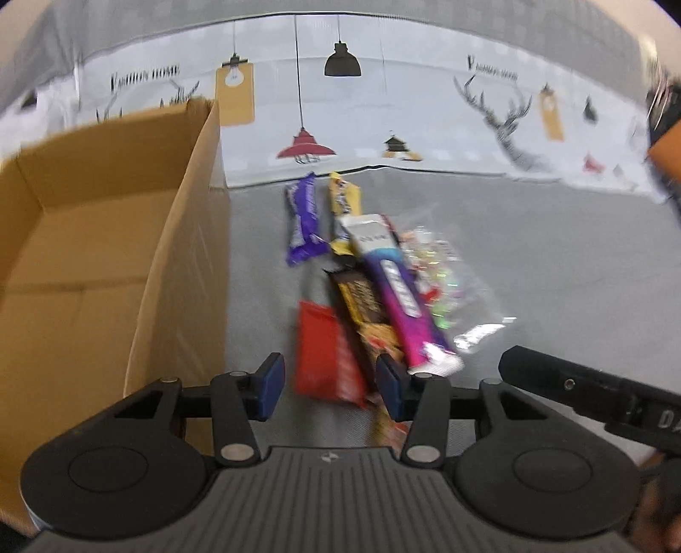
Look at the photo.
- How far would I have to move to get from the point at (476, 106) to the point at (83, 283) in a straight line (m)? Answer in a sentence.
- The Euclidean distance from the point at (476, 106) to the point at (83, 283) measures 0.621 m.
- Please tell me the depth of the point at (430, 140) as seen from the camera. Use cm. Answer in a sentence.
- The distance from the camera to the point at (430, 140) is 44.6 cm.
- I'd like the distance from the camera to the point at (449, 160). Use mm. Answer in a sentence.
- The point at (449, 160) appears at a camera distance of 429 mm.
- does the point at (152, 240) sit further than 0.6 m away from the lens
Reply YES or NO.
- NO
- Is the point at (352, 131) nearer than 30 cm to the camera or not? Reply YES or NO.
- NO
